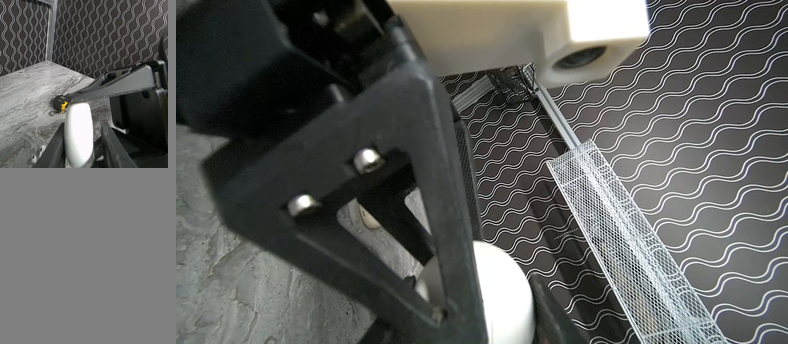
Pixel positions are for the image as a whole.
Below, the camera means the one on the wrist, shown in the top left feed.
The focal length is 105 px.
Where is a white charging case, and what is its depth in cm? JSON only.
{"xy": [79, 132], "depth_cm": 7.7}
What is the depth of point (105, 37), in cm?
69.6
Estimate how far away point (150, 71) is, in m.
0.097
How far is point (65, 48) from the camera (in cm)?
84.3
